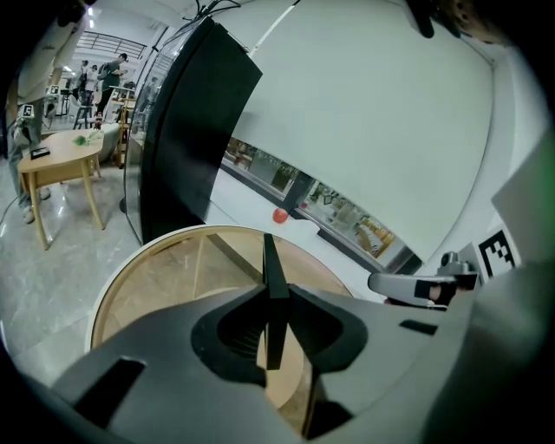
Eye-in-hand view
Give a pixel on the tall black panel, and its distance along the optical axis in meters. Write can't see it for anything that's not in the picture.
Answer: (186, 148), 0.429 metres
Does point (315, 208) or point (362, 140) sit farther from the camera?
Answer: point (315, 208)
